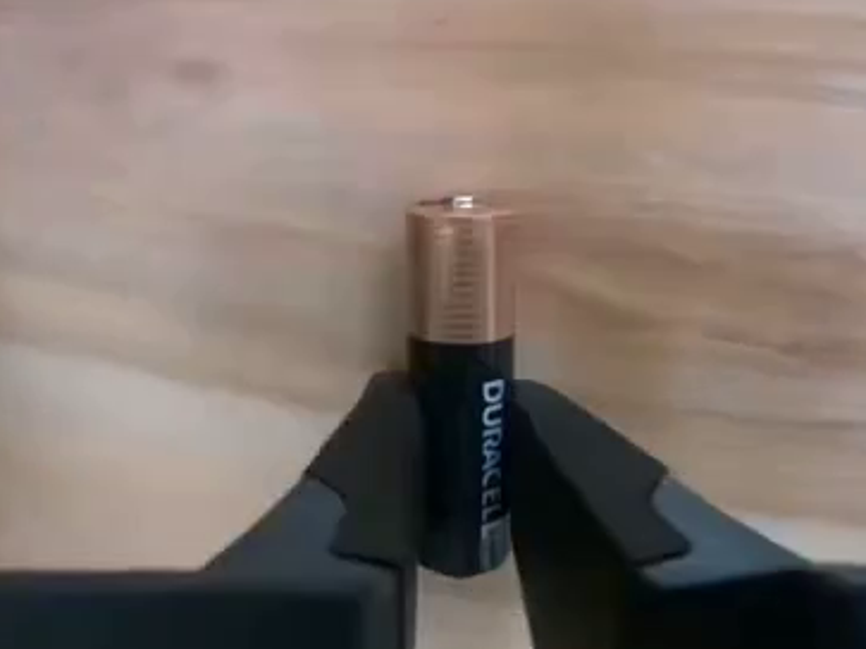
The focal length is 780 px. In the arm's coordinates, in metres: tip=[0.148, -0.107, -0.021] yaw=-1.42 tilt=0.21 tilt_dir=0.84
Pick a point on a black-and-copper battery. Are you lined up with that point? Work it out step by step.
Black-and-copper battery: at (459, 382)
Going straight down, the gripper lands at: (472, 417)
Gap right in the picture ≈ -0.002 m
Gap up in the picture ≈ 0.009 m
Picture right, in the arm's axes = (cos(yaw), sin(yaw)) = (cos(-1.42), sin(-1.42)) = (0.150, -0.989)
Picture up, in the arm's axes = (-sin(yaw), cos(yaw)) = (0.989, 0.150)
Move = gap right × picture right + gap up × picture up = -0.002 × (0.150, -0.989) + 0.009 × (0.989, 0.150) = (0.009, 0.003) m
Goal = tip + move = (0.148, -0.107) + (0.009, 0.003) = (0.157, -0.104) m
Distance to move = √(0.009² + 0.003²) = 0.009 m
Lined up (within 0.02 m)? 0.009 < 0.02, so yes
